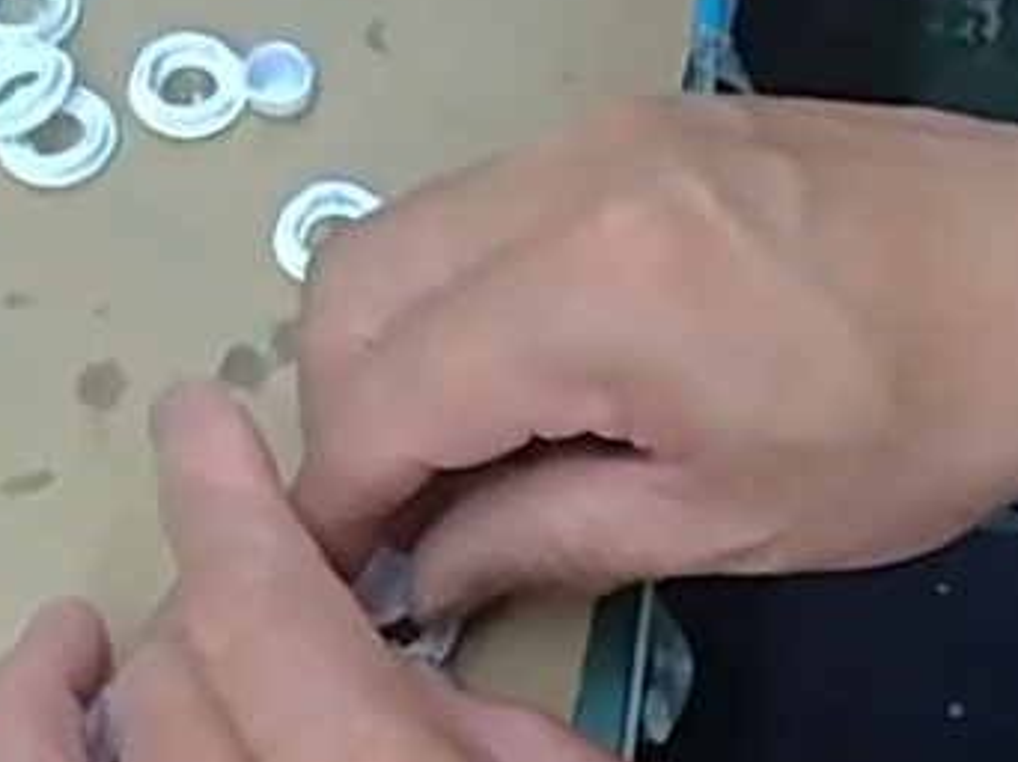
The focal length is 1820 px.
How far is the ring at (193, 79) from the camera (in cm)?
36.8
